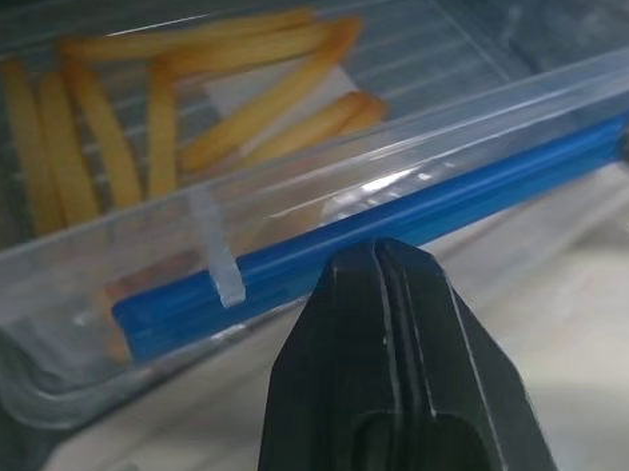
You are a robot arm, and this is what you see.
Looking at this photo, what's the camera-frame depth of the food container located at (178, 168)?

Roughly 174 millimetres.

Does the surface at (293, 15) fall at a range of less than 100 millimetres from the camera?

No.

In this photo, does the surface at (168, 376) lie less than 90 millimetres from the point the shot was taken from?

No.

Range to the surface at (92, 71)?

Roughly 190 millimetres.

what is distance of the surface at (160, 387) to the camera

Roughly 144 millimetres.

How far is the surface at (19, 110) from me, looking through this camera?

Roughly 176 millimetres.

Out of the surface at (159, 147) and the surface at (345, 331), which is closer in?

The surface at (345, 331).

